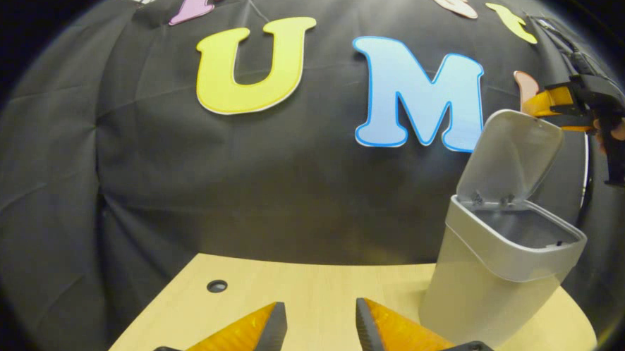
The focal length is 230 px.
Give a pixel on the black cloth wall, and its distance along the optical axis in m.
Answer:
(263, 178), 0.571 m

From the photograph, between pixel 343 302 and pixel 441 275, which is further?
pixel 343 302

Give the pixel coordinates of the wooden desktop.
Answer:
(290, 290)

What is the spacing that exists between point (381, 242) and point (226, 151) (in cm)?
50.2

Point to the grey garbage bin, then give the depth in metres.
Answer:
(488,278), 0.201 metres

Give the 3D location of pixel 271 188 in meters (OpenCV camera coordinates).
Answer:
(-0.106, 0.036, 0.574)

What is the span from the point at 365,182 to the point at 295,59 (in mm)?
404

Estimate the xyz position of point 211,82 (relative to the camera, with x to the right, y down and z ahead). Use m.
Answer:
(-0.277, -0.307, 0.541)

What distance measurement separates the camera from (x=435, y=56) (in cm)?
47.6

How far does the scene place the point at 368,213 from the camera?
0.559m

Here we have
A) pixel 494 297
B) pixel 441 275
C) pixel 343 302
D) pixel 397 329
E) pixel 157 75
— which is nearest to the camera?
pixel 397 329

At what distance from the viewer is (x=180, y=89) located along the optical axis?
1.808 ft

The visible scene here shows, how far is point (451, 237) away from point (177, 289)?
0.660 meters

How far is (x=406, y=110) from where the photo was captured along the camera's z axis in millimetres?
500

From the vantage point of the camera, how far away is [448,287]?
28.8 cm

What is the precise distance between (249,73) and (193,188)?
0.395m

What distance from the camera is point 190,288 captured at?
0.465 m

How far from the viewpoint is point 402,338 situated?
0.076 metres

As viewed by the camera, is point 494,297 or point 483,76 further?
point 483,76

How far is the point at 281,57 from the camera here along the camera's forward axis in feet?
1.695
